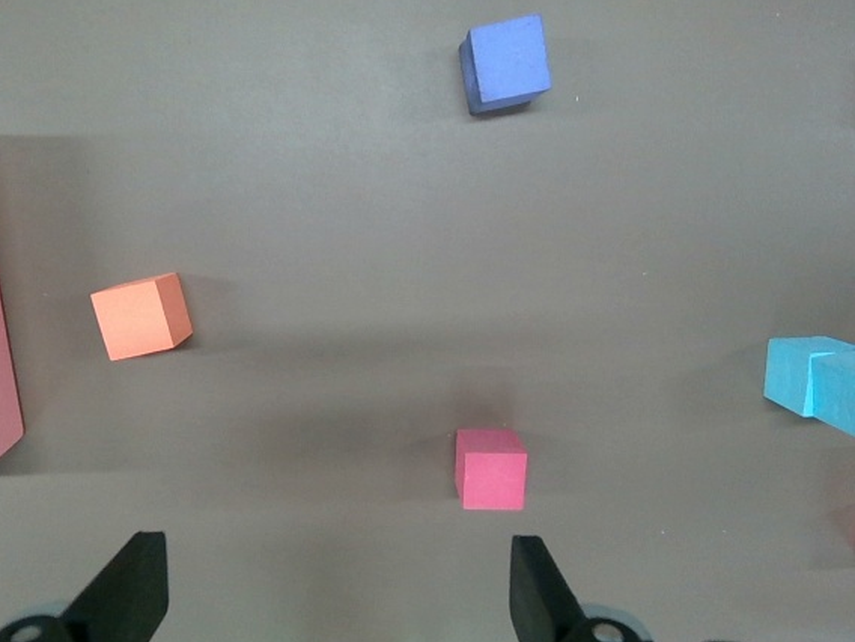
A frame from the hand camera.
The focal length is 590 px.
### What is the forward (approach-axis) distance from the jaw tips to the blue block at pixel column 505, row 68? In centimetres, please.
33.1 cm

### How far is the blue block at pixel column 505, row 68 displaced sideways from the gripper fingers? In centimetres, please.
right by 11.3 cm

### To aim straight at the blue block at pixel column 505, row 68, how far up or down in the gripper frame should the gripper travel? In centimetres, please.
up by 24.5 cm

